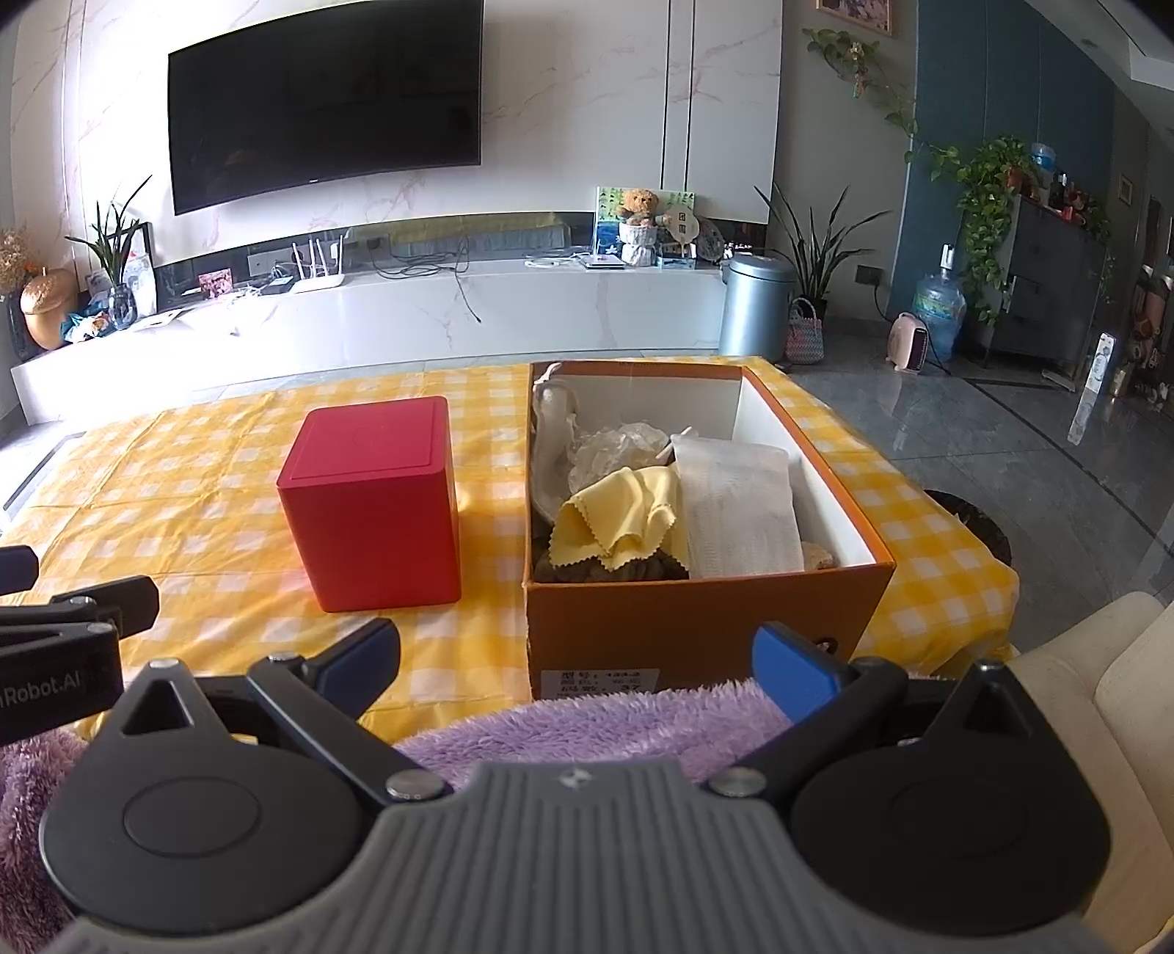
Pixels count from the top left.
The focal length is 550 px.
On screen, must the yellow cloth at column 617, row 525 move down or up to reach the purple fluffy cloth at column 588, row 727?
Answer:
down
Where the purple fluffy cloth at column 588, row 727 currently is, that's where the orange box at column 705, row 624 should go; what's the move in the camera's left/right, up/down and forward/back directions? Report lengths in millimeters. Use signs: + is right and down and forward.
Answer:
[-64, +32, -60]
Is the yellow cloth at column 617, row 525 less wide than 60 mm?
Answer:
No.
